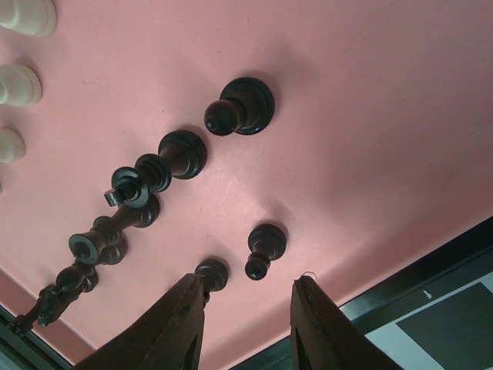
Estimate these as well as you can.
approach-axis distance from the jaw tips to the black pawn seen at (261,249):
2.4 cm
